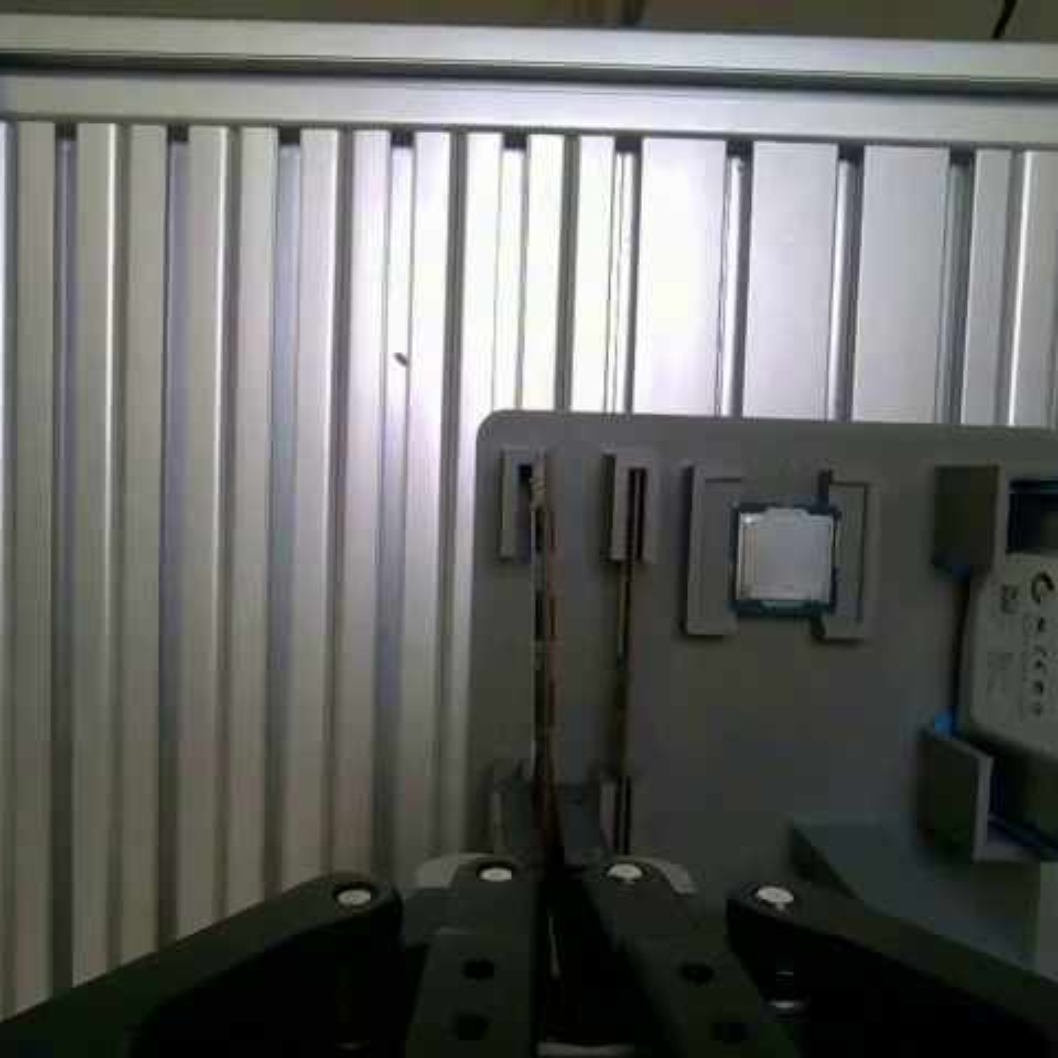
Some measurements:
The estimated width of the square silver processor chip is 3.4 cm.
